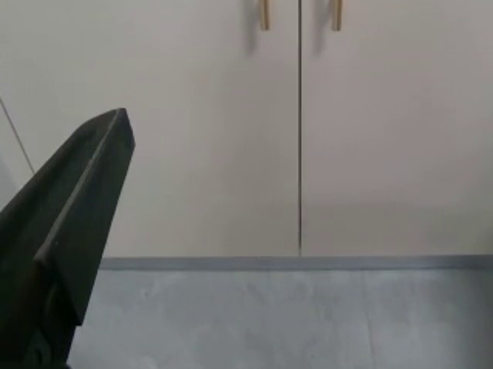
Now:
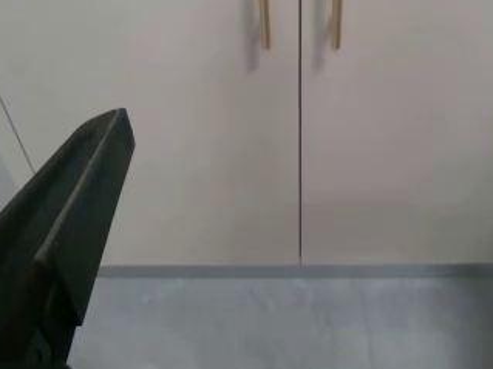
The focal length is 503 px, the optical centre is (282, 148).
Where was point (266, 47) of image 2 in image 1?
[265, 29]
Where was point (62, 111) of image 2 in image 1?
[56, 98]
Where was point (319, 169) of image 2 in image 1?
[319, 157]
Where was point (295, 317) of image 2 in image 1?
[295, 310]
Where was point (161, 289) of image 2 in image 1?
[159, 282]
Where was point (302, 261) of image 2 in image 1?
[301, 254]
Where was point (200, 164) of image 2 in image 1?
[197, 152]
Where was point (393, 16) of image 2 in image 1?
out of view
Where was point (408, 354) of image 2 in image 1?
[410, 347]
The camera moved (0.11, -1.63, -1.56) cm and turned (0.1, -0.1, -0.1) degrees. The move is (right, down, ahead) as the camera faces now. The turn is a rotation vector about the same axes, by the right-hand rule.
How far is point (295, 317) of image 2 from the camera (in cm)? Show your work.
Match in image 1: (295, 310)
Lens distortion: small
Without the rotation = (295, 310) rotated by (-0.1, 0.1, 0.1) degrees = (296, 311)
Disparity in y = 311 - 317 = -6 px, too small to triangulate
Depth: about 96.3 cm
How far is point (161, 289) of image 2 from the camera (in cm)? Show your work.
Match in image 1: (159, 282)
Lens distortion: small
Without the rotation = (159, 282) rotated by (-0.1, 0.1, 0.1) degrees = (160, 283)
Disparity in y = 283 - 289 = -6 px, too small to triangulate
Depth: about 101.3 cm
